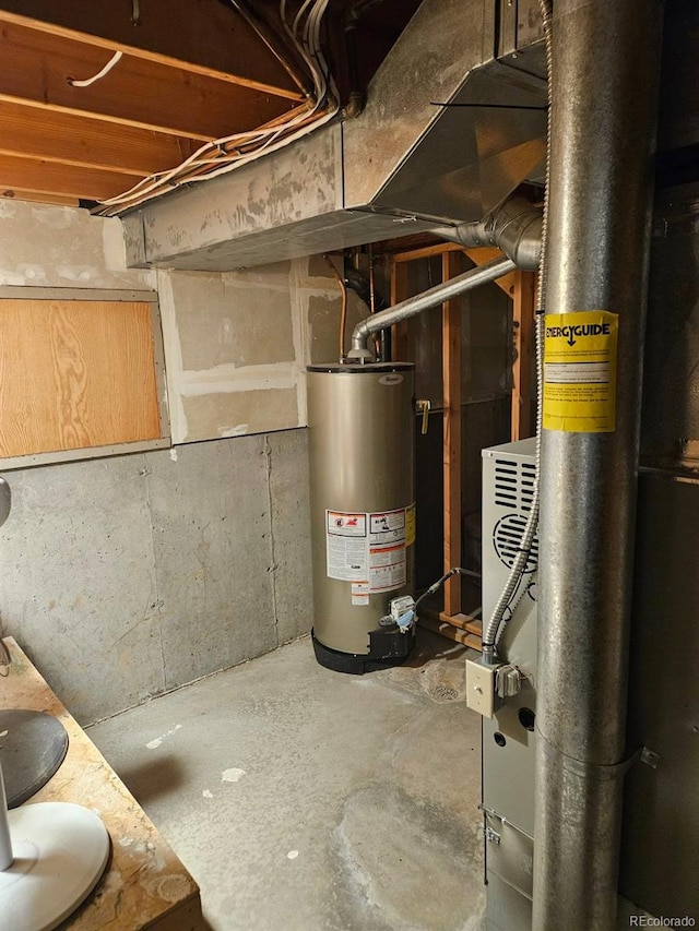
<question>From where this photo was taken, how far away is the water heater flue pipe located at (424,305)?</question>
<answer>about 9.2 feet</answer>
<question>From where this photo was taken, how far away is the point at (209,415)?</question>
<answer>about 10.1 feet</answer>
<question>From where this photo was taken, how far away is the wooden support post located at (451,439)?</question>
<answer>about 11.3 feet</answer>
<question>From where this photo was taken, how far away is the gas water heater?</question>
<answer>about 10.0 feet</answer>
